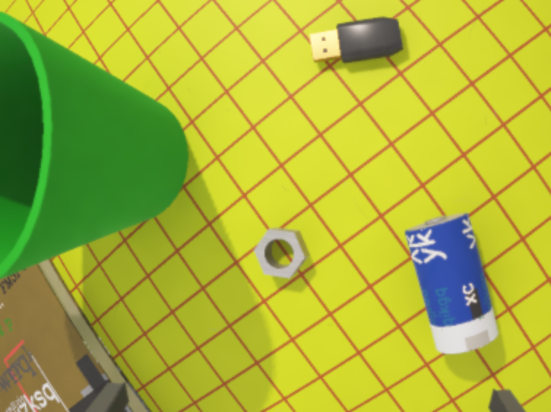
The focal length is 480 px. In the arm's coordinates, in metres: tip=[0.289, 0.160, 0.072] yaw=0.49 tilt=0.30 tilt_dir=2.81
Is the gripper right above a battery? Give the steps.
Battery: at (452, 284)
Where the gripper would land: (348, 323)
Offset right in the image ≈ 0.042 m
Offset up in the image ≈ 0.025 m
Image right, in the arm's axes = (cos(yaw), sin(yaw)) = (cos(0.49), sin(0.49)) = (0.882, 0.471)
Image up, in the arm's axes = (-sin(yaw), cos(yaw)) = (-0.471, 0.882)
Move = offset right × image right + offset up × image up = 0.042 × (0.882, 0.471) + 0.025 × (-0.471, 0.882) = (0.025, 0.042) m
New position = tip + move = (0.289, 0.160) + (0.025, 0.042) = (0.314, 0.202) m
Distance to move = √(0.025² + 0.042²) = 0.049 m
Lined up (within 0.02 m)? 0.049 ≥ 0.02, so no
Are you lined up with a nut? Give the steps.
Nut: at (269, 259)
Where the gripper would land: (348, 323)
Offset right in the image ≈ -0.034 m
Offset up in the image ≈ 0.028 m
Image right, in the arm's axes = (cos(yaw), sin(yaw)) = (cos(0.49), sin(0.49)) = (0.882, 0.471)
Image up, in the arm's axes = (-sin(yaw), cos(yaw)) = (-0.471, 0.882)
Move = offset right × image right + offset up × image up = -0.034 × (0.882, 0.471) + 0.028 × (-0.471, 0.882) = (-0.043, 0.009) m
New position = tip + move = (0.289, 0.160) + (-0.043, 0.009) = (0.246, 0.169) m
Distance to move = √((-0.043)² + 0.009²) = 0.044 m
Lined up (within 0.02 m)? 0.044 ≥ 0.02, so no
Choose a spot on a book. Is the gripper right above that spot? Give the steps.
Book: at (43, 380)
Where the gripper would land: (348, 323)
Offset right in the image ≈ -0.169 m
Offset up in the image ≈ -0.048 m
Image right, in the arm's axes = (cos(yaw), sin(yaw)) = (cos(0.49), sin(0.49)) = (0.882, 0.471)
Image up, in the arm's axes = (-sin(yaw), cos(yaw)) = (-0.471, 0.882)
Move = offset right × image right + offset up × image up = -0.169 × (0.882, 0.471) + (-0.048) × (-0.471, 0.882) = (-0.126, -0.122) m
New position = tip + move = (0.289, 0.160) + (-0.126, -0.122) = (0.163, 0.038) m
Distance to move = √((-0.126)² + (-0.122)²) = 0.175 m
Lined up (within 0.02 m)? 0.175 ≥ 0.02, so no
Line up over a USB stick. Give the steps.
USB stick: at (358, 41)
Where the gripper would land: (348, 323)
Offset right in the image ≈ 0.004 m
Offset up in the image ≈ 0.120 m
Image right, in the arm's axes = (cos(yaw), sin(yaw)) = (cos(0.49), sin(0.49)) = (0.882, 0.471)
Image up, in the arm's axes = (-sin(yaw), cos(yaw)) = (-0.471, 0.882)
Move = offset right × image right + offset up × image up = 0.004 × (0.882, 0.471) + 0.120 × (-0.471, 0.882) = (-0.053, 0.108) m
New position = tip + move = (0.289, 0.160) + (-0.053, 0.108) = (0.236, 0.268) m
Distance to move = √((-0.053)² + 0.108²) = 0.120 m
Already lined up (within 0.02 m)? 0.120 ≥ 0.02, so no
